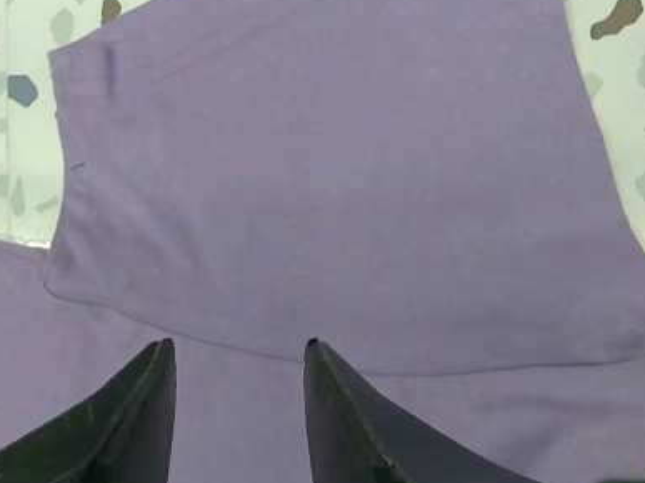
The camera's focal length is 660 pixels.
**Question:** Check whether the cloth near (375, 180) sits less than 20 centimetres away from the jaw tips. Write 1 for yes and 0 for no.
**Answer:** 1

